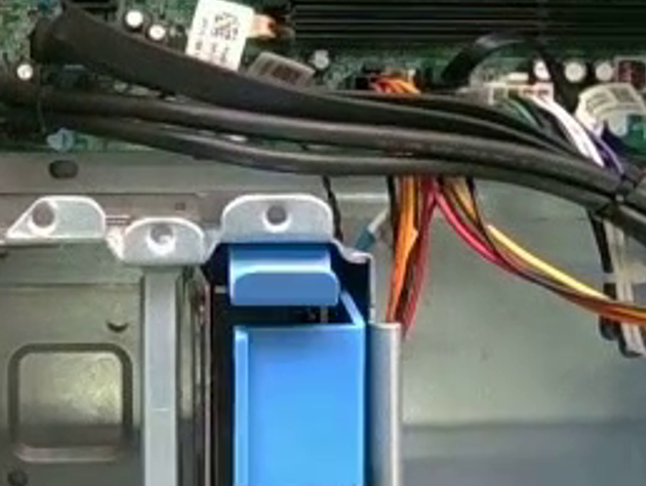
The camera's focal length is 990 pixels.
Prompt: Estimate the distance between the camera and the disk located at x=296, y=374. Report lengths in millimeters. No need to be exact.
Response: ~155mm.

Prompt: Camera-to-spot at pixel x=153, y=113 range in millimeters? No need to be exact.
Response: ~222mm.

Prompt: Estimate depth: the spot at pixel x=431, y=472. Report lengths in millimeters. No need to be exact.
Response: ~325mm.

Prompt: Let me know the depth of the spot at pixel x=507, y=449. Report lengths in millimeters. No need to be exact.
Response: ~329mm.

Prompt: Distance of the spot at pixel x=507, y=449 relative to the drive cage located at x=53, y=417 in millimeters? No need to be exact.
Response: ~144mm.

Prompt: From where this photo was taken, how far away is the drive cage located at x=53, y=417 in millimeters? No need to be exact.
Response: ~301mm.

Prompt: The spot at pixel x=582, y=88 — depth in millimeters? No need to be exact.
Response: ~298mm.

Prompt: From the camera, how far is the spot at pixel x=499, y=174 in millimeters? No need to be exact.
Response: ~242mm.

